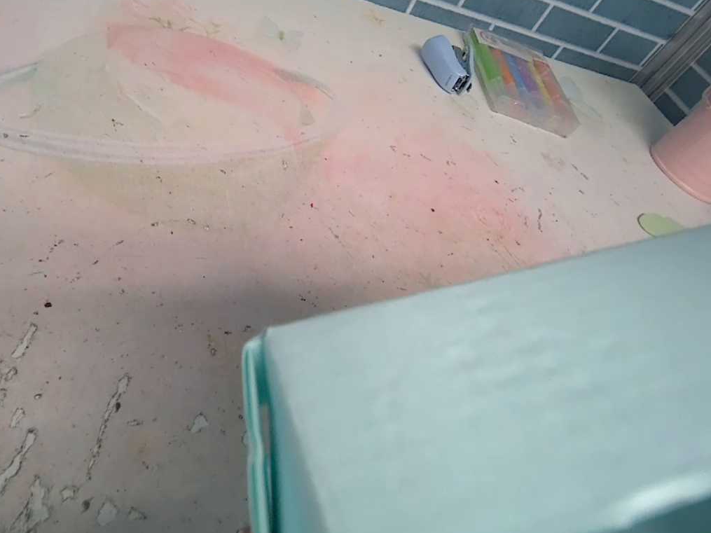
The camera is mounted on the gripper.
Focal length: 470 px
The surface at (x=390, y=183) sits 37 cm from the camera.
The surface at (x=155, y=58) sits 33 cm from the camera.
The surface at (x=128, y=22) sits 35 cm from the camera.
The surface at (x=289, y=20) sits 45 cm from the camera.
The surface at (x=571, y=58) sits 77 cm from the camera.
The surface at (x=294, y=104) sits 38 cm from the camera.
